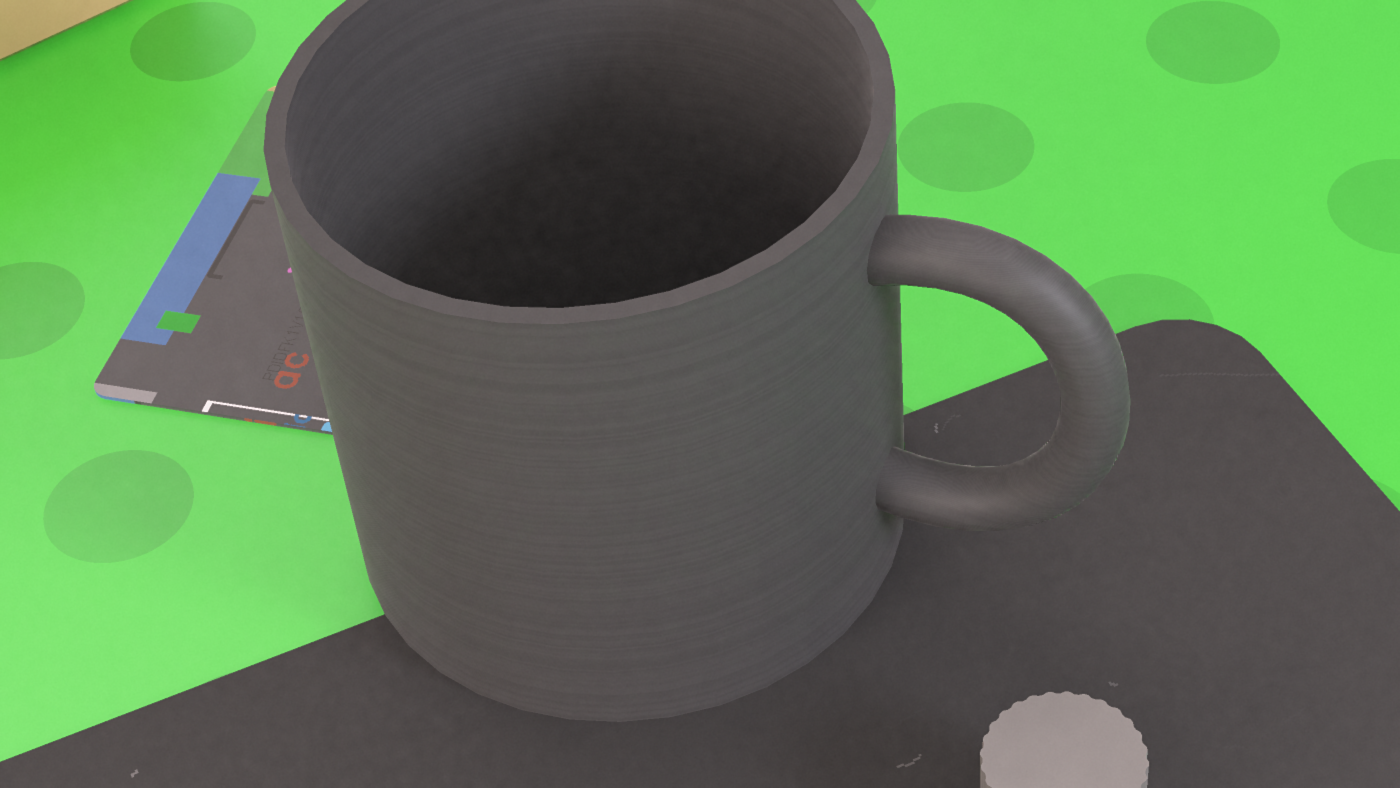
the mug at (660, 421) depth (from camera) = 0.361 meters
pixel (902, 157) depth (from camera) = 0.494 meters
pixel (800, 183) depth (from camera) = 0.425 meters
pixel (850, 279) depth (from camera) = 0.367 meters
